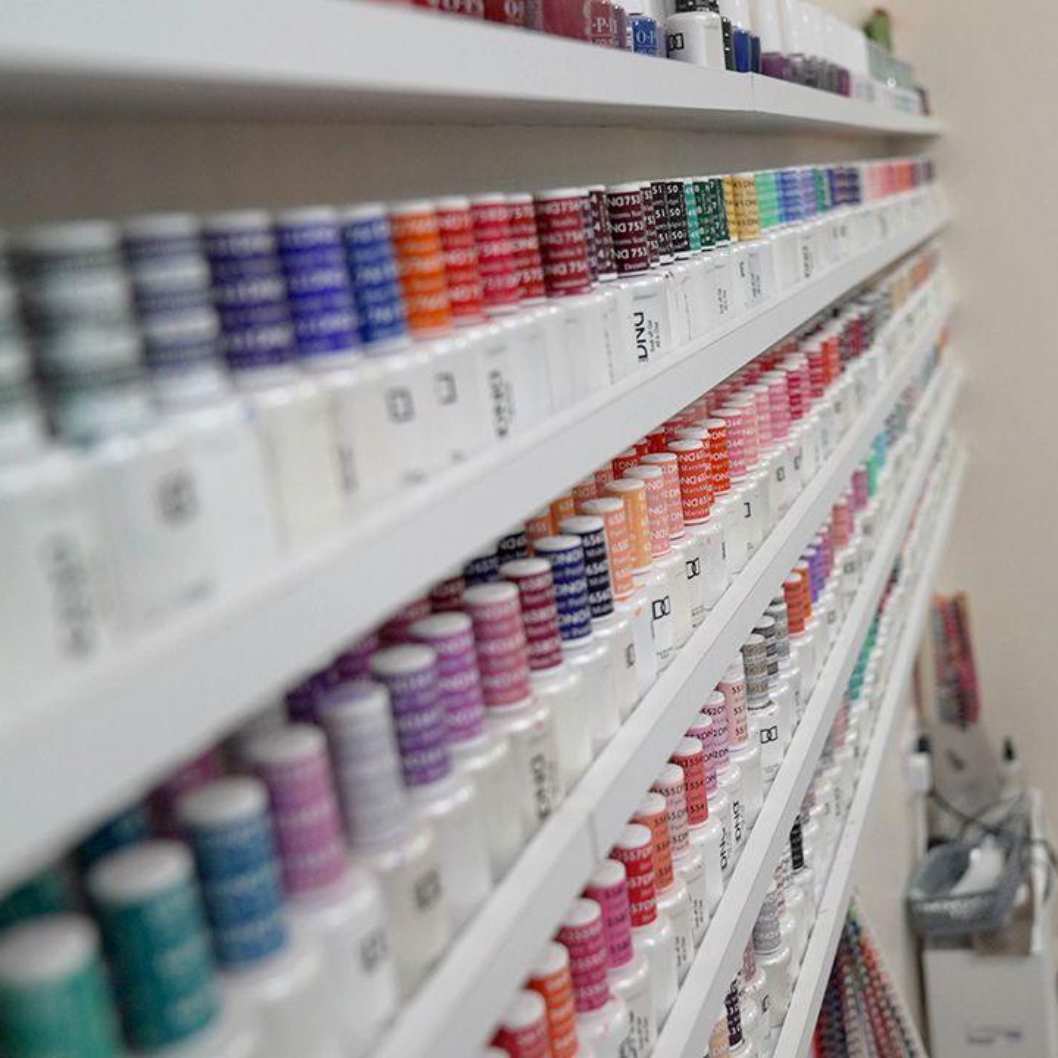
Question: For a two-finger grasp, how wide is the bottle cap near <156, 944>?
Answer: That'd be about 1.8 centimeters.

Question: What's the span of the bottle cap near <156, 944> along its longest direction?
Answer: Looks like 3.7 centimeters.

Question: If you measured straight from the white nail polish bottle near <2, 462> to the bottle cap near <156, 944> with a ruler, what would you get?
Answer: Looks like 9.2 centimeters.

